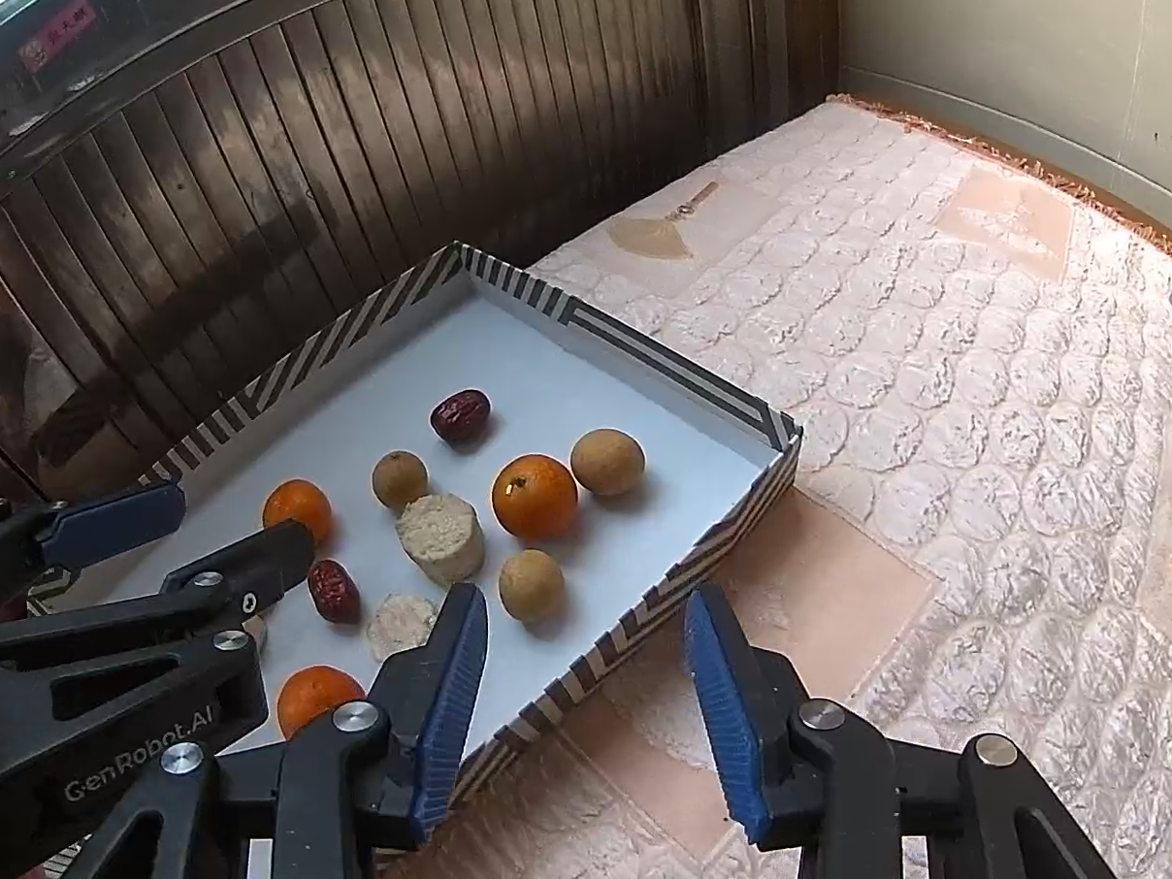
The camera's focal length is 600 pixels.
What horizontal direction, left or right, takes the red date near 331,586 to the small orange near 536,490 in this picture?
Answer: Right.
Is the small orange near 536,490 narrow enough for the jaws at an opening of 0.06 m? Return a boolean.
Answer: True
